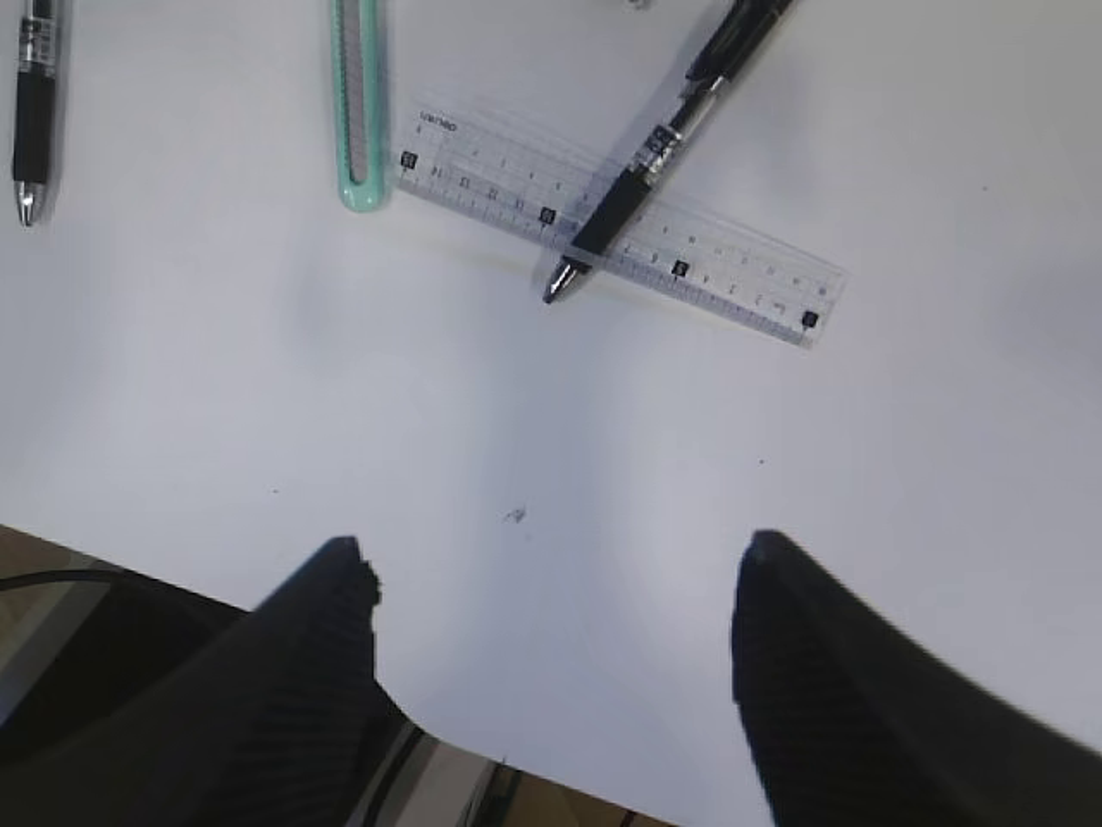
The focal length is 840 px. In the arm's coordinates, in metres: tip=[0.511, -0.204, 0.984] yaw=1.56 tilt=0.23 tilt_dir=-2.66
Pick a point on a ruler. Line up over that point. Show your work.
Ruler: pixel (629, 224)
Spot straight below the gripper: (592, 332)
Error right in the image ≈ 0.013 m
Error up in the image ≈ 0.039 m
Image right, in the arm's axes = (cos(yaw), sin(yaw)) = (cos(1.56), sin(1.56)) = (0.011, 1.000)
Image up, in the arm's axes = (-sin(yaw), cos(yaw)) = (-1.000, 0.011)
Move = error right × image right + error up × image up = 0.013 × (0.011, 1.000) + 0.039 × (-1.000, 0.011) = (-0.039, 0.013) m
Target = tip + move = (0.511, -0.204) + (-0.039, 0.013) = (0.472, -0.191) m
Distance to move = √((-0.039)² + 0.013²) = 0.041 m
Lined up before moving (within 0.02 m)? 0.041 ≥ 0.02, so no
